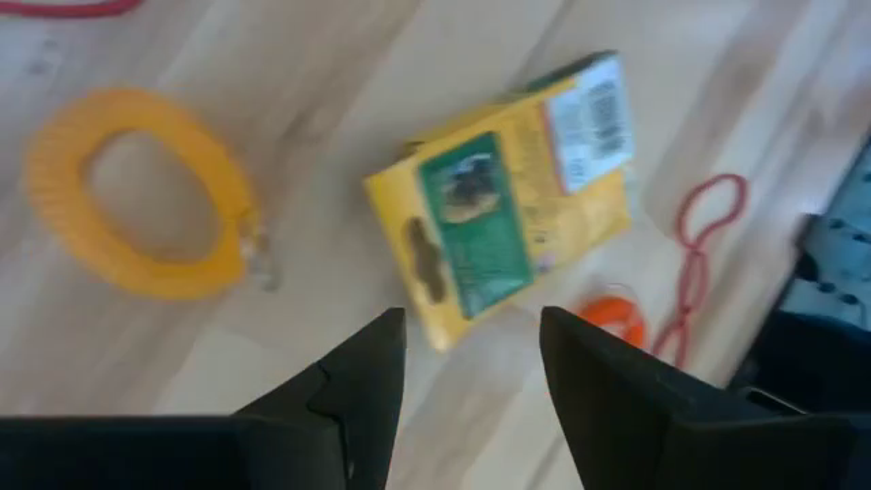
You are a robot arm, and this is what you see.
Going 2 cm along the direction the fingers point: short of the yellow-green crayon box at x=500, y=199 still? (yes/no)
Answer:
Yes
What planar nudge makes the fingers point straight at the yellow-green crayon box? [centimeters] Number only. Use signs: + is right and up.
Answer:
(1.2, 1.9)
